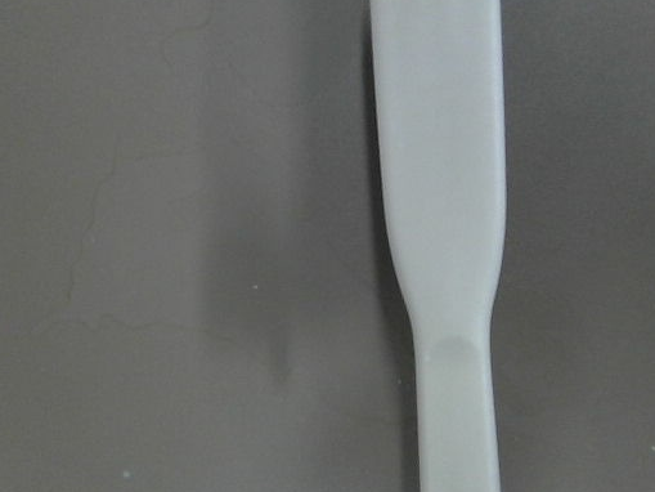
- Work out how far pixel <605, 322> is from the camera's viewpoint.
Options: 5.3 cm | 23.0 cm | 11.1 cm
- 23.0 cm
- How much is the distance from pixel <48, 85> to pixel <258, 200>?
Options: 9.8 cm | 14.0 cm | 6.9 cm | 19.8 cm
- 9.8 cm
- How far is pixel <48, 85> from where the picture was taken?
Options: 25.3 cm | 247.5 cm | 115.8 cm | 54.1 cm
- 25.3 cm
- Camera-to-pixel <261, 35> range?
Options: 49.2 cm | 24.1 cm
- 24.1 cm
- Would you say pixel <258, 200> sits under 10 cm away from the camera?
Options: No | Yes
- No
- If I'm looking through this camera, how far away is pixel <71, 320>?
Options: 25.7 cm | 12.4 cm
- 25.7 cm
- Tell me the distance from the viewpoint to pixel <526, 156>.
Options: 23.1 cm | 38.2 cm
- 23.1 cm
